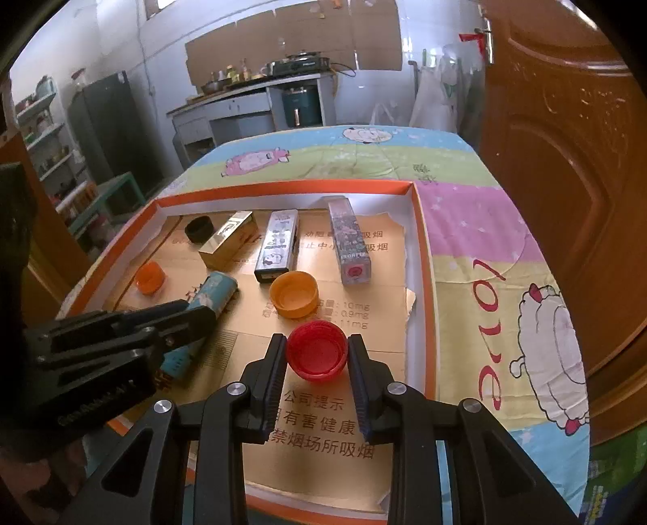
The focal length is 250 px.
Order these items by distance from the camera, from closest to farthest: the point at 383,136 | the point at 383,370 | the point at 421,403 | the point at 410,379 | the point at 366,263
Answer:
1. the point at 421,403
2. the point at 383,370
3. the point at 410,379
4. the point at 366,263
5. the point at 383,136

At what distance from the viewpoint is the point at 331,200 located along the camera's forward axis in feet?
0.68

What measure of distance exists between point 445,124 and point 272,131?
4.124 ft

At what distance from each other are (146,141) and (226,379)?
9.718ft

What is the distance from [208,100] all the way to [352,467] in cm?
187.7

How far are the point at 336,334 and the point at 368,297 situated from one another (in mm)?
46

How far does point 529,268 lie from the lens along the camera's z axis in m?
0.15

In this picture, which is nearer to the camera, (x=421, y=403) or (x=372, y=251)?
(x=421, y=403)

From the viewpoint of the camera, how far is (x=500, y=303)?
0.14 metres

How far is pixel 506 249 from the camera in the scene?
0.17 m

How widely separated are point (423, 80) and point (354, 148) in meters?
1.18

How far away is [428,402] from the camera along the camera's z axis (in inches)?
2.94

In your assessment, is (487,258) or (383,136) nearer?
(487,258)

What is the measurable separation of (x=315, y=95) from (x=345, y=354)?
5.451 ft

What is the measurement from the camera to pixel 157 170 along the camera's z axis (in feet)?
7.17

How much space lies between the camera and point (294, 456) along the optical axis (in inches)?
3.92

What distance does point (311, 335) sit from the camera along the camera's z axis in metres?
0.12

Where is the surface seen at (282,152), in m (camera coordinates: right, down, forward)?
(-0.059, -0.202, 0.369)

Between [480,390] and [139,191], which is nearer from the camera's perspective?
[480,390]

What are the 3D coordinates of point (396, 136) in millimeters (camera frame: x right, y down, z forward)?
(135, -246, 374)

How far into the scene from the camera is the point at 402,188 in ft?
0.63

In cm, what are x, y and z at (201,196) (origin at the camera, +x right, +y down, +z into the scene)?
(-12.8, -8.8, 24.2)

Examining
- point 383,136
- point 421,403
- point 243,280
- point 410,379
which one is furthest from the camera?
point 383,136
